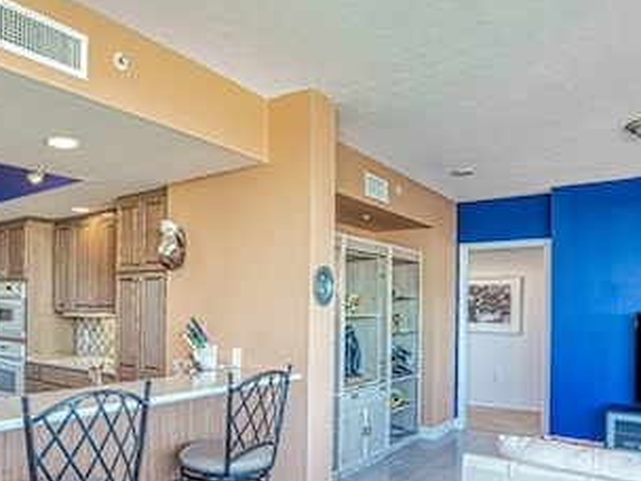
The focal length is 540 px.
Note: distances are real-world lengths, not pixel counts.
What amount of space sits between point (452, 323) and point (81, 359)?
417 cm

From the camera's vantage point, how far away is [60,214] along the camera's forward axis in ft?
17.2

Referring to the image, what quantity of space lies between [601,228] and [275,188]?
384 centimetres

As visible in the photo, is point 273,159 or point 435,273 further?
point 435,273

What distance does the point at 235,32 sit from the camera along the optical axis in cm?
262

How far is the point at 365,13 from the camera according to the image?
8.32ft

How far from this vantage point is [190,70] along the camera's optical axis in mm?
2862

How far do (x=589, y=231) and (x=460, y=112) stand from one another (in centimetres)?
279

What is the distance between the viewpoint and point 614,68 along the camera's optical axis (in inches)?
127

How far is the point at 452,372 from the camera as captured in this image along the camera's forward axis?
257 inches

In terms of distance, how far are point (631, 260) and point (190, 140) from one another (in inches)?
180

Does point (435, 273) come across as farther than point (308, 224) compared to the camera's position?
Yes

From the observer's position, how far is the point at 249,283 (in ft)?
11.2

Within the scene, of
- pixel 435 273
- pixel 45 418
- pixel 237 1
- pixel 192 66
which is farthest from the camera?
pixel 435 273

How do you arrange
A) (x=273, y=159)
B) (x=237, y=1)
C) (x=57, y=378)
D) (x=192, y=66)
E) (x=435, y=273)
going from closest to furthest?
1. (x=237, y=1)
2. (x=192, y=66)
3. (x=273, y=159)
4. (x=57, y=378)
5. (x=435, y=273)

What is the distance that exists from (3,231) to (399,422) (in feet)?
16.0

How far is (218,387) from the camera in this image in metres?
2.73

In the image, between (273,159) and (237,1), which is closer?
(237,1)

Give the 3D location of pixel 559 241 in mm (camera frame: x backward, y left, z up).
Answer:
(-5966, -2355, -63)

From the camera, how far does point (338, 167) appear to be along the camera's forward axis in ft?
14.2

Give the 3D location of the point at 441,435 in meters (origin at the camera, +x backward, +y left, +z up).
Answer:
(-6.21, -1.34, -2.25)

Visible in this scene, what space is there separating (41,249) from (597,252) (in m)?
5.63

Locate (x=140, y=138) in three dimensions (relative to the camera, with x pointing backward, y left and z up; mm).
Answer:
(-2839, 972, 532)
